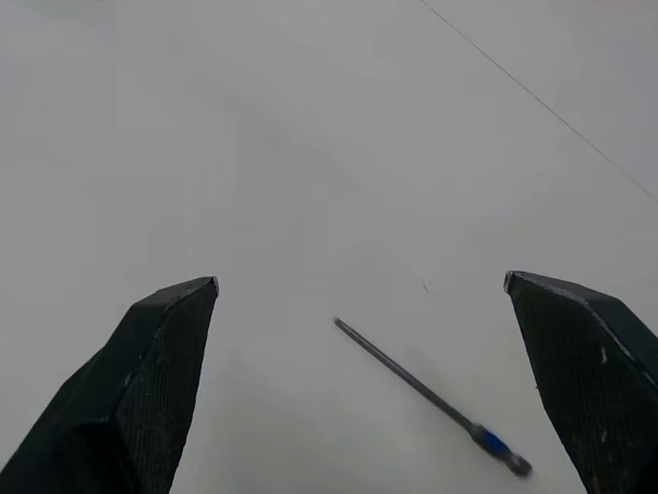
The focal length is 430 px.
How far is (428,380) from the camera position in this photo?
18.0 cm

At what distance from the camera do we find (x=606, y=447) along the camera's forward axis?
6.7 centimetres

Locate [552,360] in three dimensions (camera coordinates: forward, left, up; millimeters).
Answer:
(81, -43, -22)

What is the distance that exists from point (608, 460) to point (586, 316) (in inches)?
0.88

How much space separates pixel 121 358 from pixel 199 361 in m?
0.027

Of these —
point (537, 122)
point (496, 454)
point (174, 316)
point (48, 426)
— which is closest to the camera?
point (48, 426)

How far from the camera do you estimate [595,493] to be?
6.9 centimetres

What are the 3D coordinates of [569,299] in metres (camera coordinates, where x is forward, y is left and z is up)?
(0.077, -0.043, -0.009)

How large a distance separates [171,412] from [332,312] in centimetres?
11.7

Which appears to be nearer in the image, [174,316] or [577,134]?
[174,316]

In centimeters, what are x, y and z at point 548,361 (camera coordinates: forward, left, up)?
(8.3, -4.3, -2.3)

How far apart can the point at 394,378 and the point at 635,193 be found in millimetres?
225

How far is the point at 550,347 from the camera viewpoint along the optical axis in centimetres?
8.2

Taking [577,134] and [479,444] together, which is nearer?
[479,444]

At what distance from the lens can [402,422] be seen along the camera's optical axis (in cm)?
16.9

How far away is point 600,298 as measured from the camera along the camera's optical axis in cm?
7.5

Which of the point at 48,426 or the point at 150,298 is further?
the point at 150,298

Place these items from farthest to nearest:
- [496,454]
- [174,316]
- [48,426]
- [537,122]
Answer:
[537,122] → [496,454] → [174,316] → [48,426]

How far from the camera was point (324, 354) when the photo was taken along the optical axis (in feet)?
0.570

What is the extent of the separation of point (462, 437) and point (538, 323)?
4.08 inches

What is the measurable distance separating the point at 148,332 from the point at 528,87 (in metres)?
0.335

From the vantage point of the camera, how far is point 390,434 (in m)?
0.163

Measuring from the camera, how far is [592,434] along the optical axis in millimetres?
70
